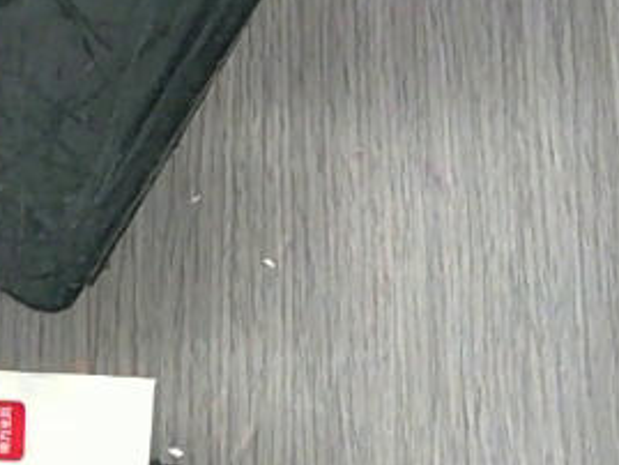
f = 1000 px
Q1. What distance separates the point at 116,360 from the camera?
A) 0.229 m B) 0.105 m C) 0.499 m
A1. A

Q2. Give me the range from the camera to the point at 28,383.
A) 0.132 m B) 0.245 m
A2. A

Q3. What's the depth to the point at 242,219?
A) 0.242 m B) 0.359 m
A3. A

Q4. What's the camera's distance to the point at 505,176?
A) 0.250 m B) 0.990 m C) 0.497 m D) 1.971 m
A4. A

